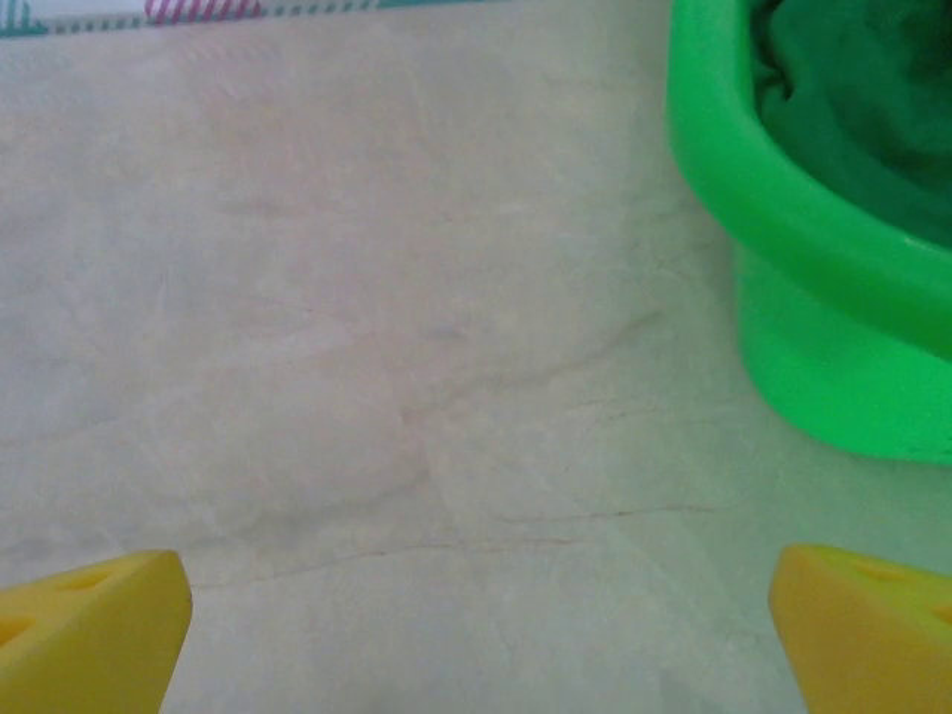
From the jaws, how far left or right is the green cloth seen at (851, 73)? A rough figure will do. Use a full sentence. The side-to-side move that centers the gripper on the green cloth is 0.15 m to the right.
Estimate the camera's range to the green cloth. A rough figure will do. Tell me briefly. The green cloth is at a depth of 0.23 m.
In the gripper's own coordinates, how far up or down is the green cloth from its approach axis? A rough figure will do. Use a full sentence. From the hand camera's perspective, the green cloth is offset from the gripper centerline by 0.07 m up.
